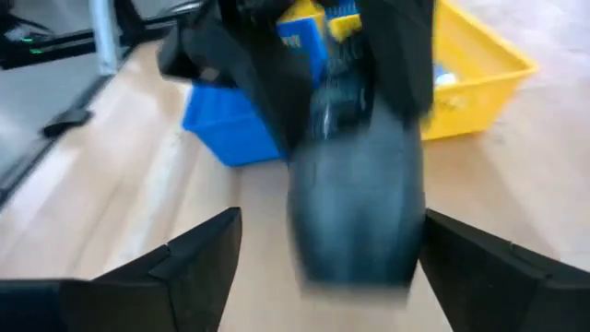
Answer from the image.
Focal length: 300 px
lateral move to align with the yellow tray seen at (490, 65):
13.2 centimeters to the right
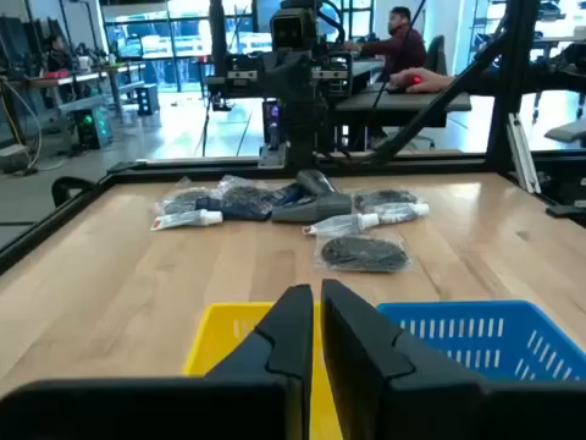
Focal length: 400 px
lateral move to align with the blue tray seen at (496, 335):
14.6 centimeters to the right
